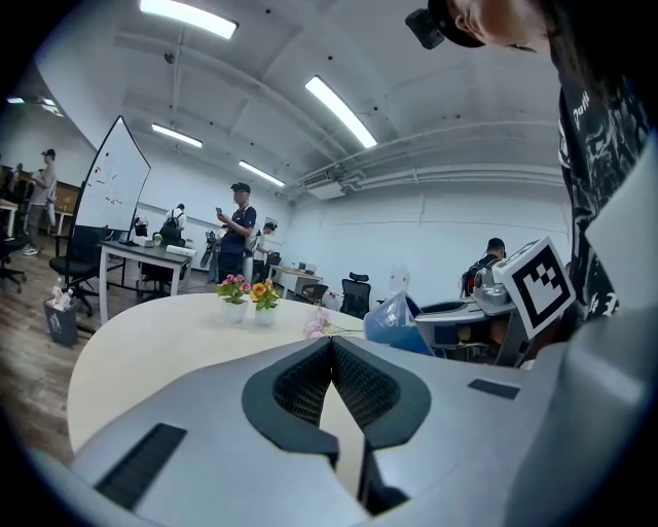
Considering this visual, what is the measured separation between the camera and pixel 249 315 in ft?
1.794

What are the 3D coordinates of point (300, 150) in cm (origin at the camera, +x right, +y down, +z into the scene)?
(-67.5, -272.5, 328.7)

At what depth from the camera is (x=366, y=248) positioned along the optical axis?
10.985ft

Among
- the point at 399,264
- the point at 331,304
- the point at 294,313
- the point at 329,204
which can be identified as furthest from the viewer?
the point at 329,204

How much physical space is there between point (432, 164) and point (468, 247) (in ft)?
5.736

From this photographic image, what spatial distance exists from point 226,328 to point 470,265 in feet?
9.781

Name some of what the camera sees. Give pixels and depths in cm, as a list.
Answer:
- bluish tape [396, 321]: 12.9 cm

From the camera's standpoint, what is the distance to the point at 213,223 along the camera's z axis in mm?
3995

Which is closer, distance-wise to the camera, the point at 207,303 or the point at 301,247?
the point at 207,303

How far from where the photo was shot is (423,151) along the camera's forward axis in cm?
230.3

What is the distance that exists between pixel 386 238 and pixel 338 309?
5.747 feet

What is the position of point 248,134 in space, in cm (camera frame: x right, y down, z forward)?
(-187.9, -301.4, 279.9)

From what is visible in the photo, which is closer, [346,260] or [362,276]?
[362,276]

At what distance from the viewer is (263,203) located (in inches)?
198.08

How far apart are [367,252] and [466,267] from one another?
74.54 inches

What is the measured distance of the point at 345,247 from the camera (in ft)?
12.291

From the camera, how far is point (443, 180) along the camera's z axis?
2.090 metres

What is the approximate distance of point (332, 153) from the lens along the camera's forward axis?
3.081 m
